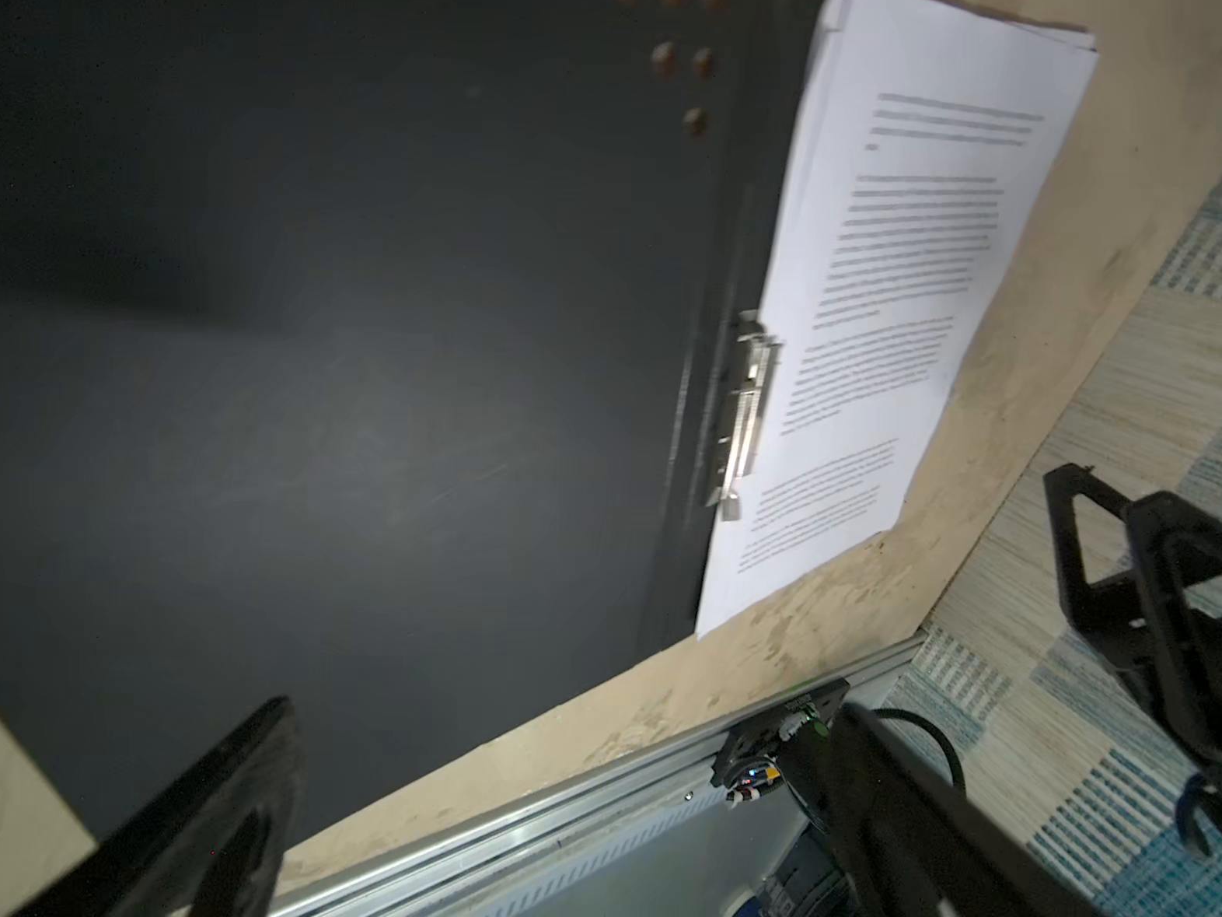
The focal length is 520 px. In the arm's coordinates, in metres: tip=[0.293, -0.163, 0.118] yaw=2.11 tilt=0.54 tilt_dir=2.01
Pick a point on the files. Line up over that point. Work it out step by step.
Files: at (910, 266)
Going straight down, the gripper lands at: (413, 459)
Offset right in the picture ≈ 0.265 m
Offset up in the picture ≈ 0.029 m
Picture right, in the arm's axes = (cos(yaw), sin(yaw)) = (cos(2.11), sin(2.11)) = (-0.513, 0.858)
Picture up, in the arm's axes = (-sin(yaw), cos(yaw)) = (-0.858, -0.513)
Move = offset right · picture right + offset up · picture up = 0.265 · (-0.513, 0.858) + 0.029 · (-0.858, -0.513) = (-0.161, 0.212) m
Target = tip + move = (0.293, -0.163) + (-0.161, 0.212) = (0.132, 0.049) m
Distance to move = √((-0.161)² + 0.212²) = 0.266 m
Lined up already (within 0.02 m)? 0.266 ≥ 0.02, so no
